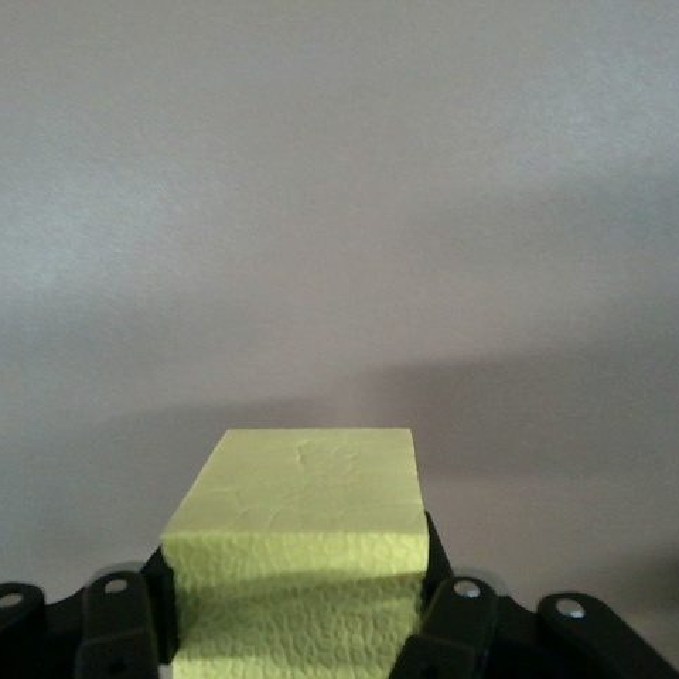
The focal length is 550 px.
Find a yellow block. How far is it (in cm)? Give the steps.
Position in the image: (296, 543)
Edge pixels: (163, 553), (427, 553)
Size in pixels = 427 - 163 = 264 px
True size: about 5.9 cm
Depth = focal length * true size / size in pixels = 550 * 5.9 / 264 = 12.3 cm
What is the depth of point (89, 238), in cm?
25.8
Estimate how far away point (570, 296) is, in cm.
25.5
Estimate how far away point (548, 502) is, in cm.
27.8
